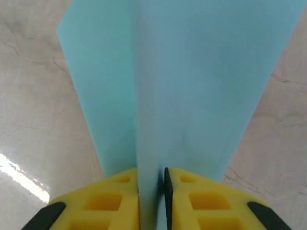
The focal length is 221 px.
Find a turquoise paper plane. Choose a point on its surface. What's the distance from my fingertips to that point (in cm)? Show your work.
Where the fingertips would meet: pixel (155, 178), depth ≈ 9.3 cm
Turquoise paper plane: pixel (199, 44), depth ≈ 10.0 cm
Forward = object depth - fingertip depth = 10.0 - 9.3 = 0.7 cm
Right of the fingertips ≈ 2.0 cm
Down from the fingertips ≈ -5.8 cm
Distance = √(forward² + right² + down²) = √(0.7² + 2.0² + (-5.8)²) = 6.2 cm
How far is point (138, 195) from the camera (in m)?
0.069
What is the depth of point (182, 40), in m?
0.098
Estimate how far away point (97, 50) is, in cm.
9.4
